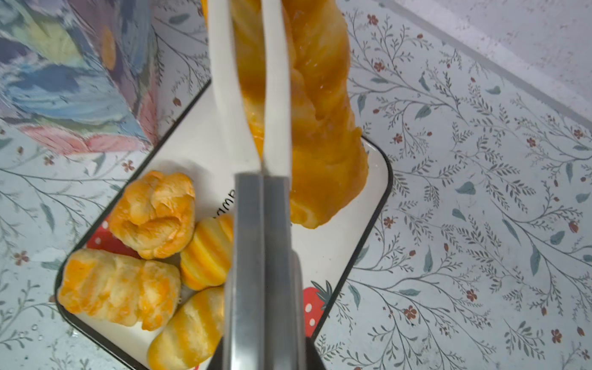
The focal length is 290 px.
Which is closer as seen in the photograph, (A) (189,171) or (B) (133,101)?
(B) (133,101)

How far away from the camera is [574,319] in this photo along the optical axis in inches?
16.77

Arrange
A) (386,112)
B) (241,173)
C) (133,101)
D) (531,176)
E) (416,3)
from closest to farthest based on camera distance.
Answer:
(241,173)
(133,101)
(386,112)
(531,176)
(416,3)

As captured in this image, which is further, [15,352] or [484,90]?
[484,90]

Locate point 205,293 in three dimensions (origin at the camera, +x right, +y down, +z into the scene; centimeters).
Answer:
(-9.5, 10.6, 28.8)

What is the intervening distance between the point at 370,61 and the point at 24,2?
403mm

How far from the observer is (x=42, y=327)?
266mm

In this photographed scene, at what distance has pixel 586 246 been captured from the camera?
0.46m

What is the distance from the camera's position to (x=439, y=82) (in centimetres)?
46.5

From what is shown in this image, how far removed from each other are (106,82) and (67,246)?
0.625ft

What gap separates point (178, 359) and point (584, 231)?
58.0 cm

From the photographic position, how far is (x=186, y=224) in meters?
0.28

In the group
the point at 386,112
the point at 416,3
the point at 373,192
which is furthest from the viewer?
the point at 416,3

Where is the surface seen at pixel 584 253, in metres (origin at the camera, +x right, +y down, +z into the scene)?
(0.413, 0.093, 0.457)

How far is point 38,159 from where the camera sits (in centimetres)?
29.9

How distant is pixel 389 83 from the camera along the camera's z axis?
0.44 m

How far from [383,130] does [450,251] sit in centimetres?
17.7

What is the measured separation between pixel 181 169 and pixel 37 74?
164mm

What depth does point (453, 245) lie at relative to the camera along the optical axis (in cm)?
40.6

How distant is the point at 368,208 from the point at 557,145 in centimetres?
34.6

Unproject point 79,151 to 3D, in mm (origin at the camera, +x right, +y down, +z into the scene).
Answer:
(-249, -36, 303)

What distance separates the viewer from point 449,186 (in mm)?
426

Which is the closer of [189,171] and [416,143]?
[189,171]
